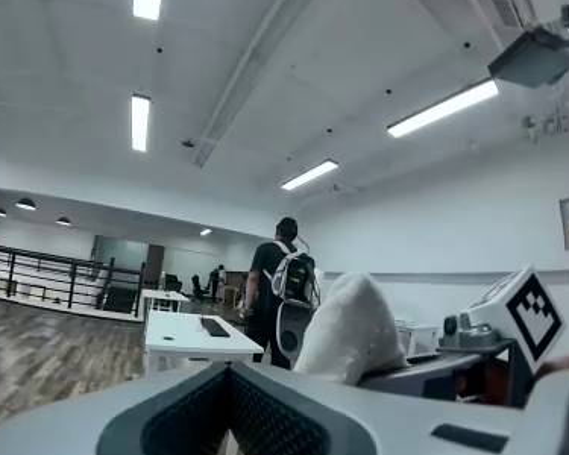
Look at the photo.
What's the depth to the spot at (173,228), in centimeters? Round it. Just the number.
493
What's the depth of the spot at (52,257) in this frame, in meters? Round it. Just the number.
2.73
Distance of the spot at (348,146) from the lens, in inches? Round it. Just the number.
148
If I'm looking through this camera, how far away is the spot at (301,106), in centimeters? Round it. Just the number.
309
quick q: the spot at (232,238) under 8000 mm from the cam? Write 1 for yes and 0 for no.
1
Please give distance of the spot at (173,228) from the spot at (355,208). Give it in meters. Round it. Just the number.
4.00
